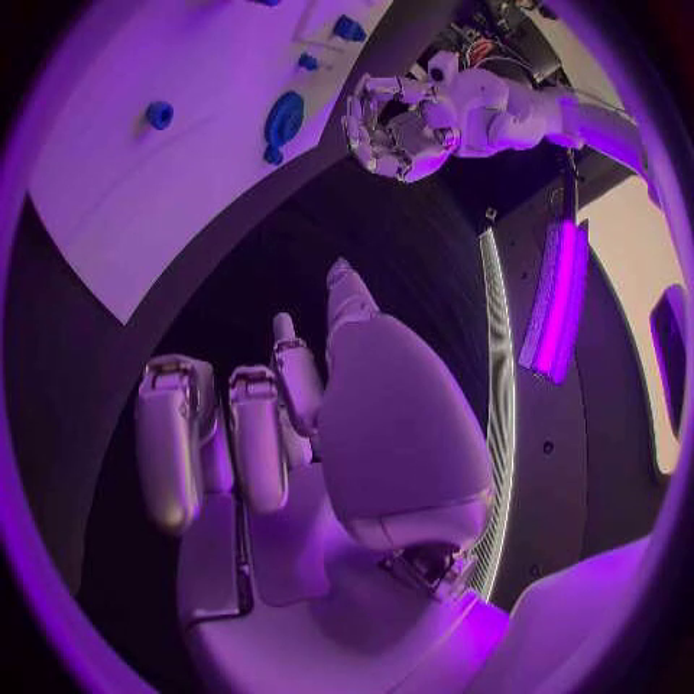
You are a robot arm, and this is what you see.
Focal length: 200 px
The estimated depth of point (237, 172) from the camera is 17.8 centimetres.
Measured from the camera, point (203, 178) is 13.5 centimetres away.
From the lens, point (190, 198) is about 13.5 centimetres away.
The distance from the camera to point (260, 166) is 20.9 centimetres.
